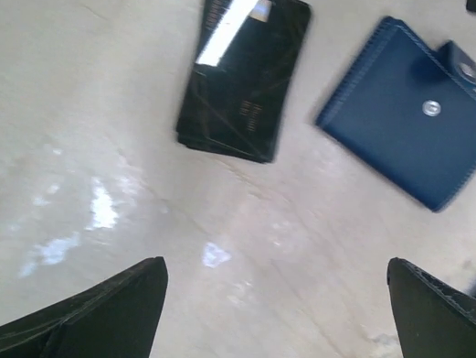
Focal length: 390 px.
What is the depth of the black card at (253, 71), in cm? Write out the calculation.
Real span ≈ 5.2 cm
Endpoints: (194, 59), (290, 80)
Span in the image = √((290 - 194)² + (80 - 59)²) = 98 px
Depth = focal length · real span / span in the image = 390 · 5.2 / 98 = 20.7 cm
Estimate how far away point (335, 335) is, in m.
0.29
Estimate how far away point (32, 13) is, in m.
0.19
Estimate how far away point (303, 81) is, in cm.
23.2
